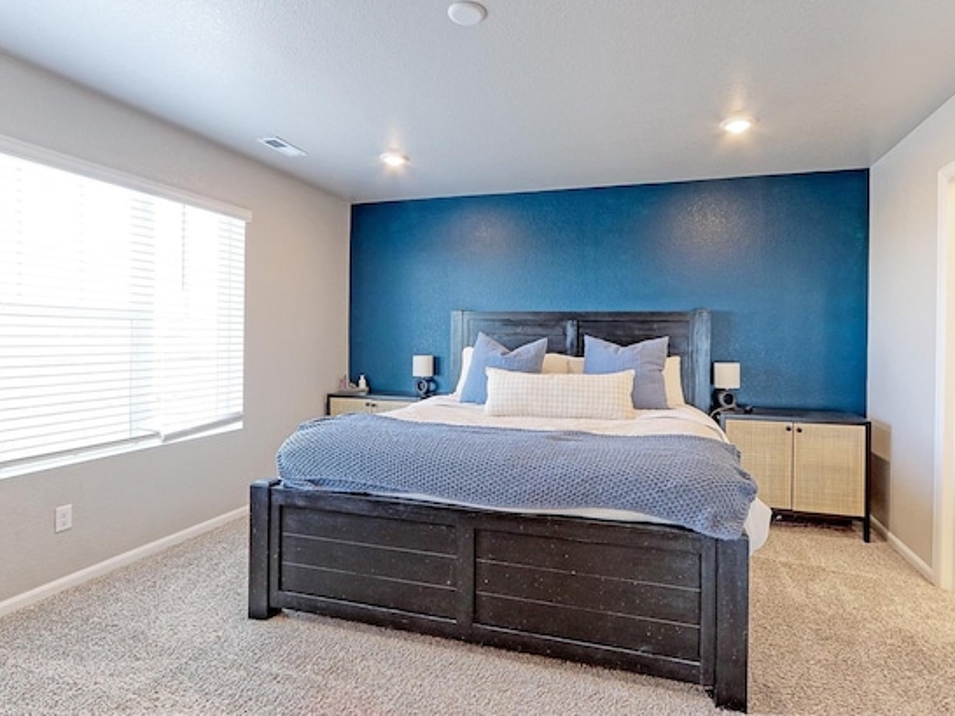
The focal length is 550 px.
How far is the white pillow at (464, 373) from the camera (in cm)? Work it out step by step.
Opposite edges: (469, 346), (456, 398)
True size ≈ 39.7 cm
Size in the image = sqrt((469 - 456)^2 + (398 - 346)^2) = 54 px
Distance = focal length * true size / size in the image = 550 * 39.7 / 54 = 404.4 cm
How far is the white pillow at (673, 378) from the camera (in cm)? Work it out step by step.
Opposite edges: (671, 356), (676, 408)
True size ≈ 35.3 cm
Size in the image = sqrt((676 - 671)^2 + (408 - 356)^2) = 52 px
Distance = focal length * true size / size in the image = 550 * 35.3 / 52 = 373.4 cm
